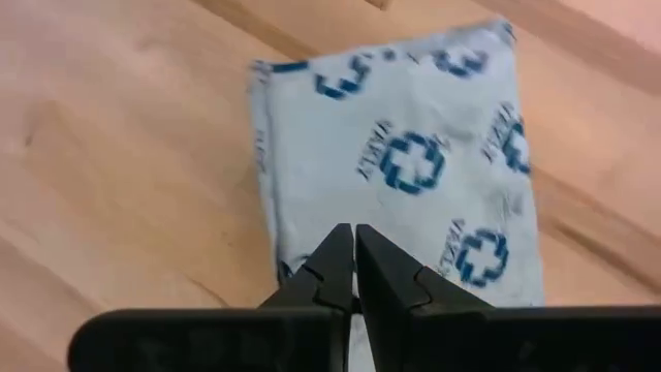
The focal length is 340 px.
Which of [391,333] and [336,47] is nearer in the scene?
[391,333]

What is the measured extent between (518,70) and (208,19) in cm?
16.2

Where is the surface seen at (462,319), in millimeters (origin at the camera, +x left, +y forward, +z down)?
(-16, 41, 16)

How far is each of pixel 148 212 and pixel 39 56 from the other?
0.362 ft

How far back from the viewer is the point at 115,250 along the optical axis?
192 mm

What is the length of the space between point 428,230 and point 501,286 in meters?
0.04

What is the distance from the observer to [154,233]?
18.9cm

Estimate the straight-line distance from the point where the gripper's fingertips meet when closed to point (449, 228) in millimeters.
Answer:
62

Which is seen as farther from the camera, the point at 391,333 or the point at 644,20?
the point at 644,20

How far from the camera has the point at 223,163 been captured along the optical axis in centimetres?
18.2

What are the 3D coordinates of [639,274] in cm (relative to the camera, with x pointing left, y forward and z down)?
(-15.0, 16.1, 4.2)

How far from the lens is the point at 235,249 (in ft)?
0.60

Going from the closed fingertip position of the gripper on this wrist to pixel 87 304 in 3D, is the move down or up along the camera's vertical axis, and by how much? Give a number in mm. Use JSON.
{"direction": "down", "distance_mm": 51}

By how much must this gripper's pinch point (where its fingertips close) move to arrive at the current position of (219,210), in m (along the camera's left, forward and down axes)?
(0.070, 0.074, -0.006)

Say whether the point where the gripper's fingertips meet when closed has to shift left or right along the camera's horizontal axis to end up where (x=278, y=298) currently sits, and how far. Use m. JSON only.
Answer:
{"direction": "left", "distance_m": 0.020}

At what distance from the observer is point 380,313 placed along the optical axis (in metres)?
0.08

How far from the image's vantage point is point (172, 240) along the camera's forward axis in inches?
7.38

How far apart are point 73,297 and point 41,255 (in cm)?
3.1

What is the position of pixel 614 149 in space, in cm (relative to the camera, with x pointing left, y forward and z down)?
(-13.7, 15.9, -1.8)

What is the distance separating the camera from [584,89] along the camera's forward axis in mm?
160

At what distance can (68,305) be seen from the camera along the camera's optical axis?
0.20 m

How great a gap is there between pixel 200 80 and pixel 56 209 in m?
0.12

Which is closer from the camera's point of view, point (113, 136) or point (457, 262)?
point (457, 262)

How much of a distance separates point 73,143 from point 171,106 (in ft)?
0.21

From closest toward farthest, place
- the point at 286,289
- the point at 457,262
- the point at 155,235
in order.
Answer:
the point at 286,289, the point at 457,262, the point at 155,235

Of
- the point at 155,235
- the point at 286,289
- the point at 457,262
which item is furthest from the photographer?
the point at 155,235

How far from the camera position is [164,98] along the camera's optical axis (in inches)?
7.24
